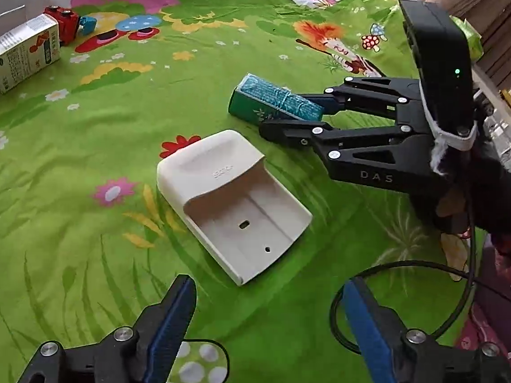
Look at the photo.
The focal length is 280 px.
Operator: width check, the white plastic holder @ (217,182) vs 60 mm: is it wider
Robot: yes
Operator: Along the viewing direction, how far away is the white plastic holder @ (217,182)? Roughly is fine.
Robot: approx. 150 mm
